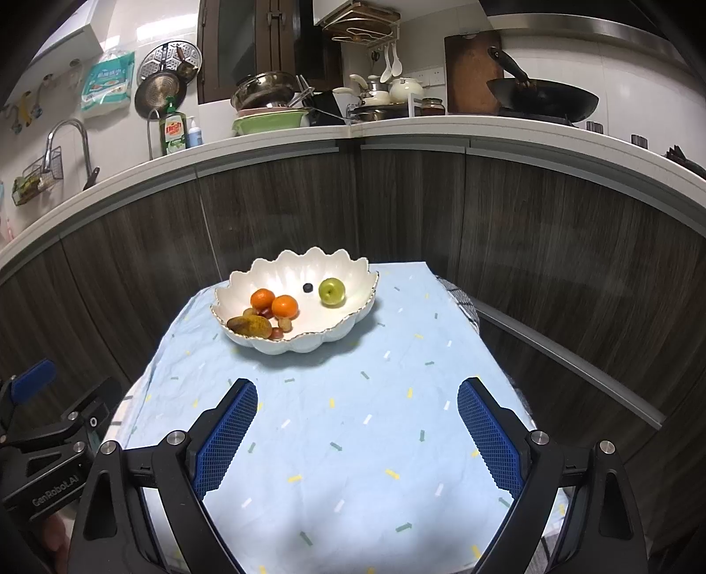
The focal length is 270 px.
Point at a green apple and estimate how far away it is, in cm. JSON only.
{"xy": [332, 289], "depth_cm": 46.4}
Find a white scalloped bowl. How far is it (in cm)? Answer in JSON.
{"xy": [298, 273], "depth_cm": 55.2}
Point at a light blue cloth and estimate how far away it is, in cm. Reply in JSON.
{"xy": [356, 469], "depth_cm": 24.0}
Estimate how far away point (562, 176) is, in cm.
30.4
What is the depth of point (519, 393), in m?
0.295
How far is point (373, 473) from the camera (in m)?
0.236
